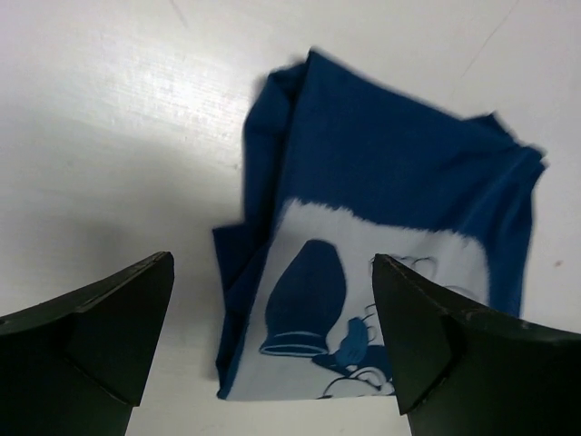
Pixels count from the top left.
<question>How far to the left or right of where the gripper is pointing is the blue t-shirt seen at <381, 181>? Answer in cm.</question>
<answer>right by 6.9 cm</answer>
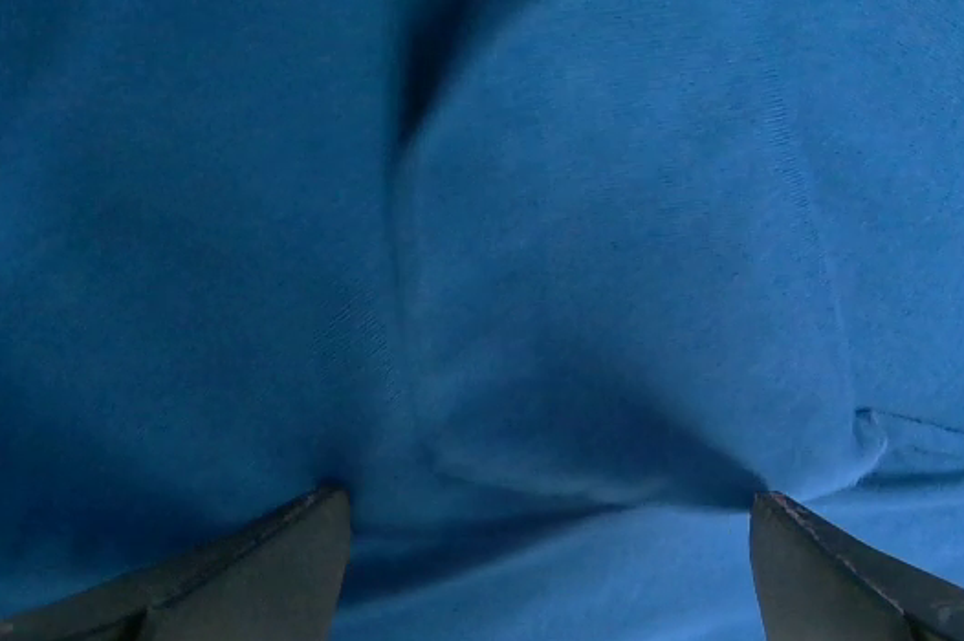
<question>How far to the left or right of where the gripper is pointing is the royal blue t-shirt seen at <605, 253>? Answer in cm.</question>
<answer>right by 1.1 cm</answer>
